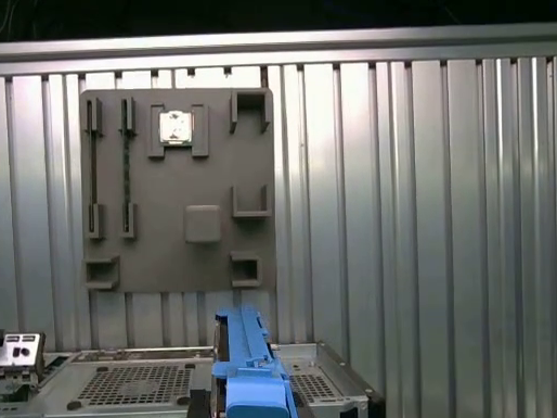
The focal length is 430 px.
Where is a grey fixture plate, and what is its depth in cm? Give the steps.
Pixel: (176, 186)
Endpoints: (175, 89), (181, 291)
Size in the image = sqrt((181 - 175)^2 + (291 - 89)^2) = 202 px
Physical size ≈ 21.5 cm
Distance = focal length * physical size / size in the image = 430 * 21.5 / 202 = 45.8 cm
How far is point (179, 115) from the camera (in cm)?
44.3
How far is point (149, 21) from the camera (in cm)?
126.2
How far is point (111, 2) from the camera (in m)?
1.261
